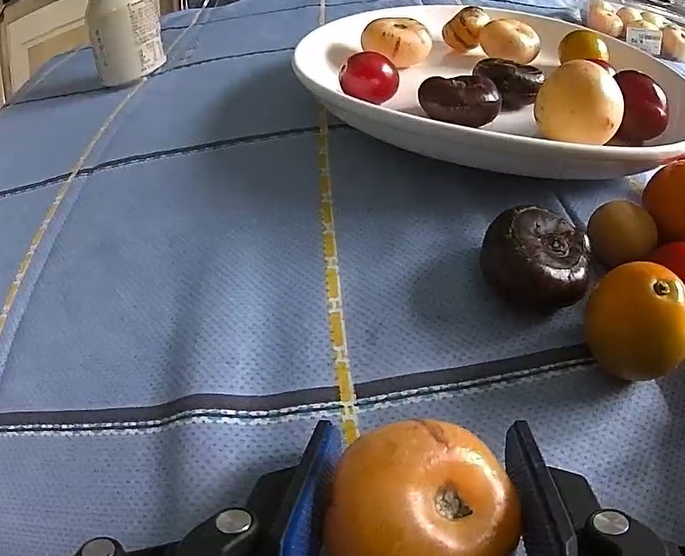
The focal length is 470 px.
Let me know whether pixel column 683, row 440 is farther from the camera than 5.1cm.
yes
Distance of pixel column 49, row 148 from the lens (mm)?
286mm
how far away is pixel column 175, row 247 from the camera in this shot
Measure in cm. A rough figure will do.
19cm
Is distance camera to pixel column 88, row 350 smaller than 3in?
no
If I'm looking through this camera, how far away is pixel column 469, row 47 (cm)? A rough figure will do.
31cm
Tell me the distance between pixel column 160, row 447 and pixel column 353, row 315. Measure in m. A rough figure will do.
0.08m
